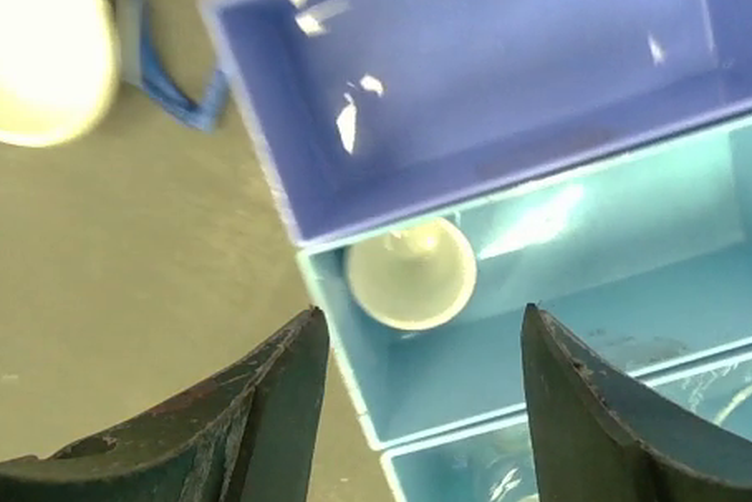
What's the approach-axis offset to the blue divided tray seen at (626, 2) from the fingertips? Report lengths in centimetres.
14.6 cm

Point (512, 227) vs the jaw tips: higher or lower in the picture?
higher

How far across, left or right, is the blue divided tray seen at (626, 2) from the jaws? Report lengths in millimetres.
75 mm to the right

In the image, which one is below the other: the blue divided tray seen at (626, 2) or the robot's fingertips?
the robot's fingertips

